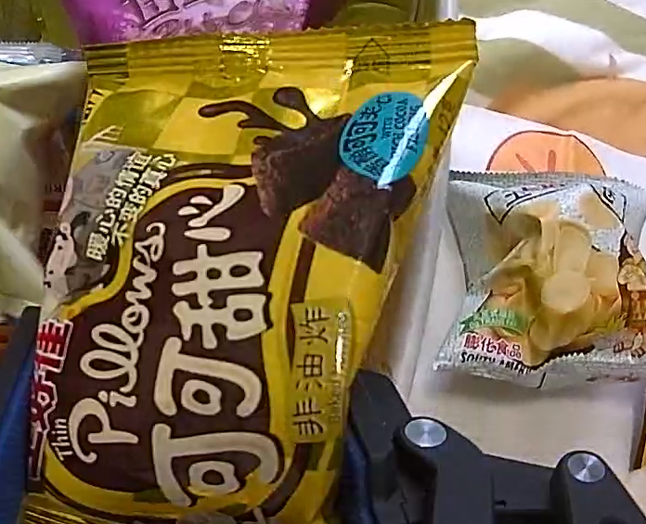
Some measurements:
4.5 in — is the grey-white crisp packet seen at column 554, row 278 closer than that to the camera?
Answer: no
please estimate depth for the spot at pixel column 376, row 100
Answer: approx. 4 in
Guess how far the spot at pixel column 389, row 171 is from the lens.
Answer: approx. 4 in
